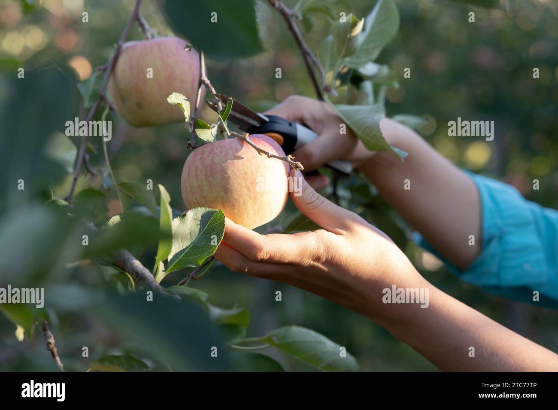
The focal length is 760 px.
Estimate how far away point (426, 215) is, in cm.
83.2
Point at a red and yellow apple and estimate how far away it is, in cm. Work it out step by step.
Pixel: (237, 179)
Endpoints: (182, 172), (287, 187)
Size in pixels = sqrt((287 - 182)^2 + (187 - 172)^2) = 106 px
Actual size: about 7.2 cm
Depth = focal length * actual size / size in pixels = 760 * 7.2 / 106 = 51.6 cm
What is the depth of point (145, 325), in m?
0.312
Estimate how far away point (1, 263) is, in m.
0.299
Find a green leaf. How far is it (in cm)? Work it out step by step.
Pixel: (308, 348)
Endpoints: (238, 340), (357, 363)
Size in pixels = sqrt((357 - 238)^2 + (363 - 340)^2) = 121 px
Actual size: about 9.7 cm
Depth = focal length * actual size / size in pixels = 760 * 9.7 / 121 = 60.9 cm
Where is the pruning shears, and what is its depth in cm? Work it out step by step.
Pixel: (275, 131)
Endpoints: (205, 100), (351, 166)
Size in pixels = sqrt((351 - 205)^2 + (166 - 100)^2) = 160 px
Actual size: about 12.9 cm
Depth = focal length * actual size / size in pixels = 760 * 12.9 / 160 = 61.3 cm
